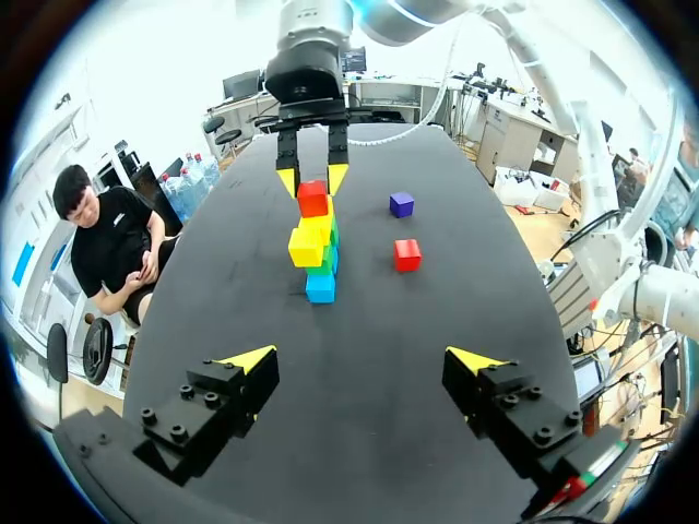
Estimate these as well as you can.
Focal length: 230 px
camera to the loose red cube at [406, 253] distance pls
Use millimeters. The camera is 293 mm from the loose red cube at [406, 253].
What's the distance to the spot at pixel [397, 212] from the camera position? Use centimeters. It's roughly 37.4 cm from the lens.
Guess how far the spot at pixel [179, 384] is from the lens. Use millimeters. Around 208 mm.
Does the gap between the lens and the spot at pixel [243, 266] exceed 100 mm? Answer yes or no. yes
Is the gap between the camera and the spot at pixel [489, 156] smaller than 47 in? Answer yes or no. no
